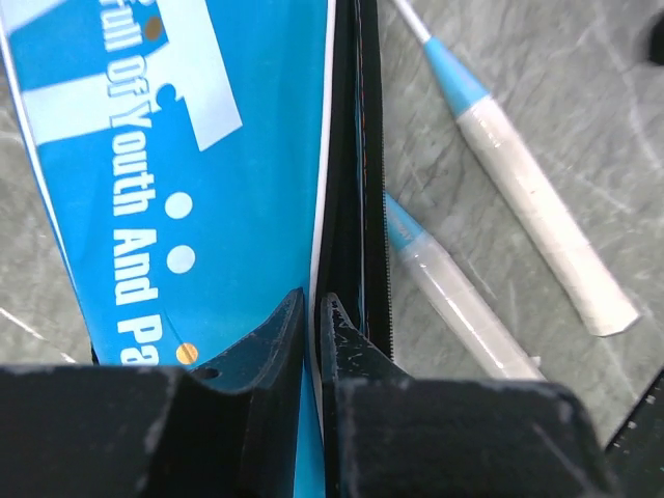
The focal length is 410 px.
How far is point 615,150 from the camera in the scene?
26.4cm

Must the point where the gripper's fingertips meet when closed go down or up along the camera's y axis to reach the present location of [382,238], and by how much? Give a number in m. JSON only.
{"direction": "up", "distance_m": 0.024}

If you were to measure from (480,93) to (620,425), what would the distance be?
0.23m

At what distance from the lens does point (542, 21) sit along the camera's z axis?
0.26 meters

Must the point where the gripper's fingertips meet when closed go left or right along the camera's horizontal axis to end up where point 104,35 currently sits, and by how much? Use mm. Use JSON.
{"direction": "left", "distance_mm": 113}

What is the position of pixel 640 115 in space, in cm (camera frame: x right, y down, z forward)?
(20.4, -9.0, 26.4)

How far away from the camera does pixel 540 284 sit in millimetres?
262

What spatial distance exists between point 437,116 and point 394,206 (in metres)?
0.07

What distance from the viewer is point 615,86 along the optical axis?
0.864 ft

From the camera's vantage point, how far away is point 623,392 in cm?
26.5

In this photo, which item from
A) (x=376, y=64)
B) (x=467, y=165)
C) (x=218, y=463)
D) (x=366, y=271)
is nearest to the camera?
(x=218, y=463)

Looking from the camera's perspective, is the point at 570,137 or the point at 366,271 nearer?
the point at 366,271

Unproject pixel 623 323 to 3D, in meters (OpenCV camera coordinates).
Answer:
(0.172, 0.042, 0.236)

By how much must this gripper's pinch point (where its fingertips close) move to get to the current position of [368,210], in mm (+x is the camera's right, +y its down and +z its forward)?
(23, -36, 33)

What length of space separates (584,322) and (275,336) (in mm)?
231

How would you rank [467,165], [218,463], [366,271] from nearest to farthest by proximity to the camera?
1. [218,463]
2. [366,271]
3. [467,165]

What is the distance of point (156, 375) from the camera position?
0.120 feet

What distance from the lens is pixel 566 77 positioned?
0.26m

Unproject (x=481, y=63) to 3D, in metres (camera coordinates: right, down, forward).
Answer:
(0.097, -0.121, 0.259)

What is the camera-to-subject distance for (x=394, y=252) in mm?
245

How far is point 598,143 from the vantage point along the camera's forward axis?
26.3 centimetres

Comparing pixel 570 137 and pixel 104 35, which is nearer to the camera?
pixel 104 35

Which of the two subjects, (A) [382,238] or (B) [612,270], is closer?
(A) [382,238]

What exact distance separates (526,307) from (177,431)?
0.869 feet

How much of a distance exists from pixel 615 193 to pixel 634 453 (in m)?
0.17

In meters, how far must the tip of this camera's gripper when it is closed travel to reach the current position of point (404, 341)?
0.13

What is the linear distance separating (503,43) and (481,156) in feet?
0.27
